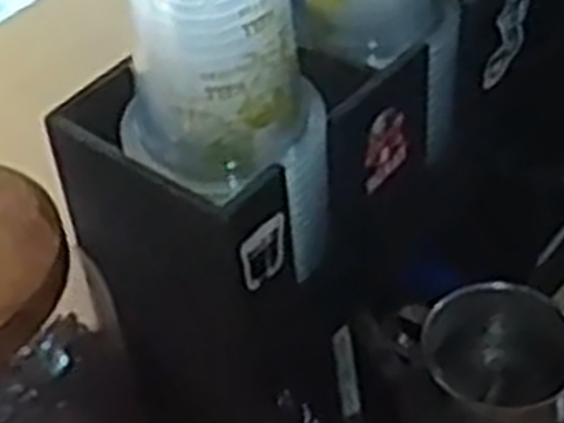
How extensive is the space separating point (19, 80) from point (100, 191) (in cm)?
38.1

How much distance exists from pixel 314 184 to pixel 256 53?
3.62 inches

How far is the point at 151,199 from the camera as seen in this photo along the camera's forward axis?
0.51 meters

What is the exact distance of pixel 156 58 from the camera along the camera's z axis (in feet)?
1.63

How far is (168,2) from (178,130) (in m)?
0.06

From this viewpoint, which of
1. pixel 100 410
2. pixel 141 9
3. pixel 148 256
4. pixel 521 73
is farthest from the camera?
pixel 521 73

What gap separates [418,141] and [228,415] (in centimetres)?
16.5

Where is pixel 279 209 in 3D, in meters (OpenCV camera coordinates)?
(-0.001, -0.001, 0.516)

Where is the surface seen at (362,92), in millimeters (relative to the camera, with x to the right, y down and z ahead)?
(35, -53, 527)

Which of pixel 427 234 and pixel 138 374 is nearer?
pixel 138 374

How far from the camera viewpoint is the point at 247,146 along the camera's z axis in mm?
511

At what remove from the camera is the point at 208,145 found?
507 mm

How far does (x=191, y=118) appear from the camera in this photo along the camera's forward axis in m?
0.51

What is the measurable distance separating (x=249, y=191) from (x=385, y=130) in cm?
8.9

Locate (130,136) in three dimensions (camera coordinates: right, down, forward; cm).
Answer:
(-6.8, -3.3, 53.4)

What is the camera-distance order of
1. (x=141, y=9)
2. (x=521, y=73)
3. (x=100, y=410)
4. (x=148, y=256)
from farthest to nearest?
(x=521, y=73), (x=100, y=410), (x=148, y=256), (x=141, y=9)

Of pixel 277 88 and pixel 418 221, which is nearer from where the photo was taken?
pixel 277 88

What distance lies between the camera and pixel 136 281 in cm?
56.7

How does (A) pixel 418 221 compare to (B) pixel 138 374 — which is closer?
(B) pixel 138 374

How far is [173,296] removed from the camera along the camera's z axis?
549 millimetres

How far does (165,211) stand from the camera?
506 mm

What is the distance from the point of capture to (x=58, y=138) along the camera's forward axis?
539 mm

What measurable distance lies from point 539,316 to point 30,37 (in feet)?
1.55
